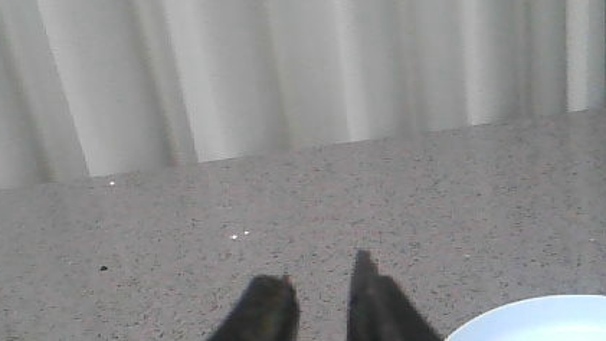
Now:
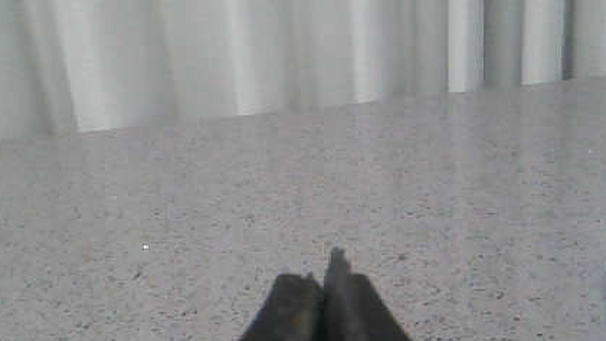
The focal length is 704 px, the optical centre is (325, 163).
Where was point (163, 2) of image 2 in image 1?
[274, 33]
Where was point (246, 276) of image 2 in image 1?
hidden
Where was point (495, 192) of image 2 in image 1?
out of view
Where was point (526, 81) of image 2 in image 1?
out of view
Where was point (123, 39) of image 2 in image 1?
[237, 72]
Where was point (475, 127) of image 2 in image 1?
[599, 152]
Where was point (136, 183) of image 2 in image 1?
[254, 219]
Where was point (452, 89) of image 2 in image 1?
[572, 108]
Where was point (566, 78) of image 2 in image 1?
out of view
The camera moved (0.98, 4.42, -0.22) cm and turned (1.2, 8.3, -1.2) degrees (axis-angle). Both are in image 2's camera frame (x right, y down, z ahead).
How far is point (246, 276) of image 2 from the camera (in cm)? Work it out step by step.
Match in image 1: hidden, so can't triangulate
Depth by eye ~ 47.3 cm
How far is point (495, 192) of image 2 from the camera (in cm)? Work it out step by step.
Match in image 1: out of view, so can't triangulate
Depth by eye ~ 55.9 cm
